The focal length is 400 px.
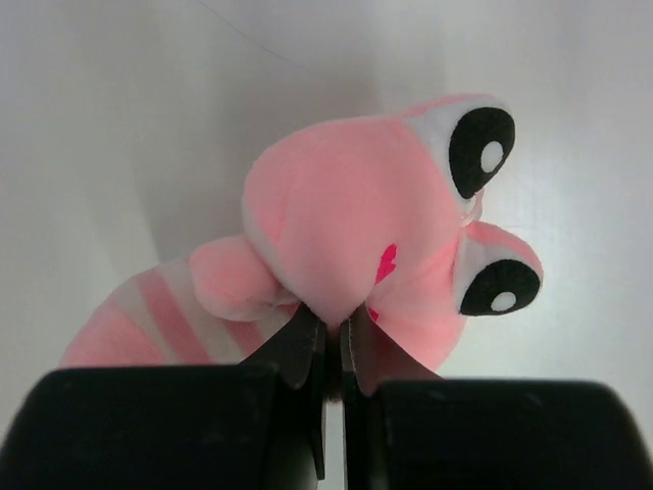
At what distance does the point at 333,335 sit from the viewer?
10.1 centimetres

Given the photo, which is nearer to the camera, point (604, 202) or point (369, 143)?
point (369, 143)

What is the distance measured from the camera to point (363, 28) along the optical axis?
0.188m

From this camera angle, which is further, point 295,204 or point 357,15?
point 357,15

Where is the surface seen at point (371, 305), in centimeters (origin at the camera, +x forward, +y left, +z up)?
(14.1, -1.4, -2.1)

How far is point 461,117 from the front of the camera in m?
0.121

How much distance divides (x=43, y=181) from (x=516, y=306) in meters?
0.242

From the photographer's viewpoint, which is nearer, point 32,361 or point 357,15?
point 357,15

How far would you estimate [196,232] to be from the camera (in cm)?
21.9

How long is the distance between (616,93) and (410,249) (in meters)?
0.149

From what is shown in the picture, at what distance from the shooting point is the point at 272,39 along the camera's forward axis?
0.624 ft

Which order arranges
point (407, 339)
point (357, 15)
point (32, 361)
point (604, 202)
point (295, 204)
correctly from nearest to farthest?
point (295, 204) → point (407, 339) → point (357, 15) → point (604, 202) → point (32, 361)

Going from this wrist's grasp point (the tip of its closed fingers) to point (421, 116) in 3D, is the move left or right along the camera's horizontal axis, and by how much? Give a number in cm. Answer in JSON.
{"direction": "right", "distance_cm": 2.8}

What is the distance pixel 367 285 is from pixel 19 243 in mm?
215

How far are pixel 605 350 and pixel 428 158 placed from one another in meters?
0.191

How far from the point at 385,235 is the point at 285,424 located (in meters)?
0.086

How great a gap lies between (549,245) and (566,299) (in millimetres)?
35

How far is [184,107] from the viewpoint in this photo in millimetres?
201

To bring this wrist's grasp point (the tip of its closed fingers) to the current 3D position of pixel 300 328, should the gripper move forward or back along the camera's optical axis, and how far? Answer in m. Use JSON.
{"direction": "back", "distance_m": 0.049}

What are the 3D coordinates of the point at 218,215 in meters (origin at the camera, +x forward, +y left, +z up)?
(0.216, 0.061, 0.016)

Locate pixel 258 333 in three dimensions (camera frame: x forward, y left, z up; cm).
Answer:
(14.6, 2.7, -3.2)

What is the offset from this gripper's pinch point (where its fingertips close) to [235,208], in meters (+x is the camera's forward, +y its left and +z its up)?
(0.066, 0.053, 0.039)

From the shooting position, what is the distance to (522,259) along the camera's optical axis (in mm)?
135

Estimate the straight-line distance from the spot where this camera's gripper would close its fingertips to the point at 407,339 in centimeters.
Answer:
3.3

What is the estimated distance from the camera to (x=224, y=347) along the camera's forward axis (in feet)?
0.477

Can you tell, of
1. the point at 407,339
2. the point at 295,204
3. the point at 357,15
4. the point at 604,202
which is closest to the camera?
the point at 295,204

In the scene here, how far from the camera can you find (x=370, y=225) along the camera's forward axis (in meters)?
0.124
